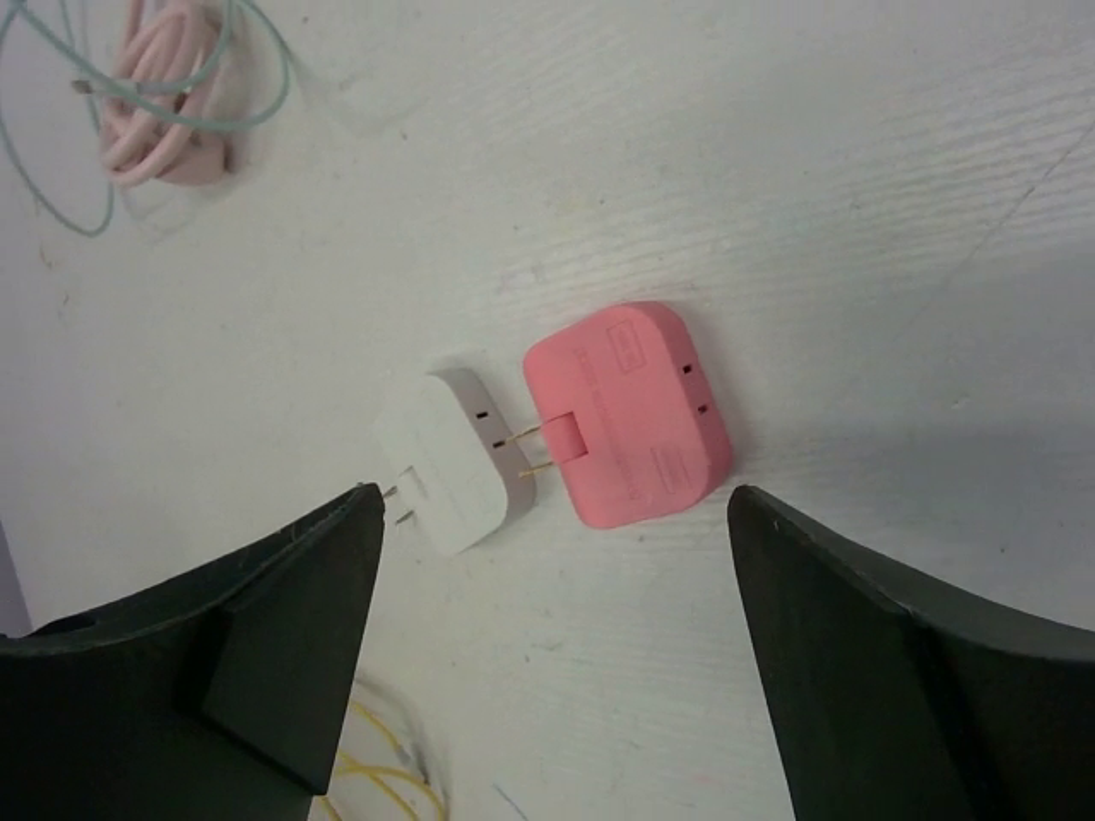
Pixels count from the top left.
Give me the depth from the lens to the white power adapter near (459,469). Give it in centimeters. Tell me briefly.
Approximately 25.1 centimeters.
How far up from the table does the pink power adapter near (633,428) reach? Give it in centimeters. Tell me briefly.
It stands 1.7 centimeters high.
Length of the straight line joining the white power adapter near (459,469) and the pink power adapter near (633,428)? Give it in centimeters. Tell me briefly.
Somewhere around 7.8 centimeters.
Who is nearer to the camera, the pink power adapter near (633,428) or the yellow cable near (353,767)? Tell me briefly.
It looks like the pink power adapter is nearer.
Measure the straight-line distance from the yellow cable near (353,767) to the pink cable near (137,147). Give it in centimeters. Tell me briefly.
Around 32.4 centimeters, point to point.
